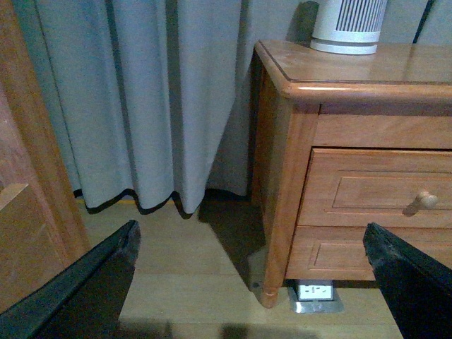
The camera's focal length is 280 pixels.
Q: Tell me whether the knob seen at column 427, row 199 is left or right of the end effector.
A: right
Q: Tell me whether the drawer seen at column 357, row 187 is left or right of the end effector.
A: right
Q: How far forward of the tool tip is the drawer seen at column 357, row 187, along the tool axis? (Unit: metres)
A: 0.286 m
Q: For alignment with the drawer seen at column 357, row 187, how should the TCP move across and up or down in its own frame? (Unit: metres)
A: 0.194 m to the right, then 0.166 m down
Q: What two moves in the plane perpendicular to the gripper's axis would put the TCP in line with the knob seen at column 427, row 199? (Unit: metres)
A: 0.295 m to the right, then 0.174 m down
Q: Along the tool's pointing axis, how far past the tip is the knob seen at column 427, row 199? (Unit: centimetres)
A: 26.6 cm
